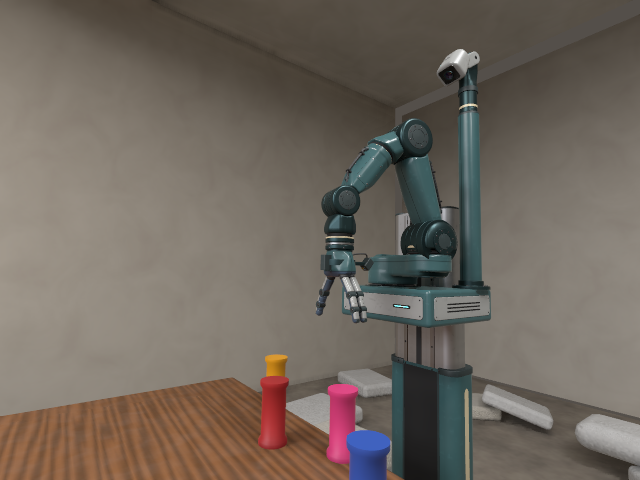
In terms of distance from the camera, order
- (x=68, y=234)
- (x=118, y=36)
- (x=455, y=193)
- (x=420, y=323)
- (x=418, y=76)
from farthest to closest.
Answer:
1. (x=455, y=193)
2. (x=418, y=76)
3. (x=118, y=36)
4. (x=68, y=234)
5. (x=420, y=323)

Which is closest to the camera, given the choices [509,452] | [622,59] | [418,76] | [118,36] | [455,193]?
[509,452]

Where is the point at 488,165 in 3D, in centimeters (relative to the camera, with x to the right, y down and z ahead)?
(197.7, -87.4, 417.3)

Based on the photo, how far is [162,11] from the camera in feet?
10.084

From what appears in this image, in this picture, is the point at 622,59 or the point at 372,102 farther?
the point at 372,102

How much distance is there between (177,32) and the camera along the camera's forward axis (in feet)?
10.305

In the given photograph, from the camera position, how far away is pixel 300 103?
3915 mm

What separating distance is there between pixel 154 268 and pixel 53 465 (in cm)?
242.1

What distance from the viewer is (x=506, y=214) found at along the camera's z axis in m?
3.966

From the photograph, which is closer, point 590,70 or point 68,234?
point 68,234

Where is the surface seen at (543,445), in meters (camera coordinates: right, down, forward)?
(1.534, 1.410, 2.441)

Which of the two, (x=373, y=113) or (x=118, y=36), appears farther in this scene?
(x=373, y=113)

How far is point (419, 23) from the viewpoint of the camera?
10.596 ft

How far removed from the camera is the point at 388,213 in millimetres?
4680

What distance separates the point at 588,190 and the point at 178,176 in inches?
148.84

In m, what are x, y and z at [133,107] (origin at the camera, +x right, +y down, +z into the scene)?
(-1.514, -1.076, 2.888)

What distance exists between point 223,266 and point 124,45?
1.983 metres

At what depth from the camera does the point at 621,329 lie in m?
3.106

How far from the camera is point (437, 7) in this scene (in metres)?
3.032

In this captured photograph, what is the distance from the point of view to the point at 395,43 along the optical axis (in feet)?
11.536

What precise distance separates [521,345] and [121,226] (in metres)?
3.986

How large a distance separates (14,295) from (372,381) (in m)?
2.919

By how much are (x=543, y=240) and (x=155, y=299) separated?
3.741 meters
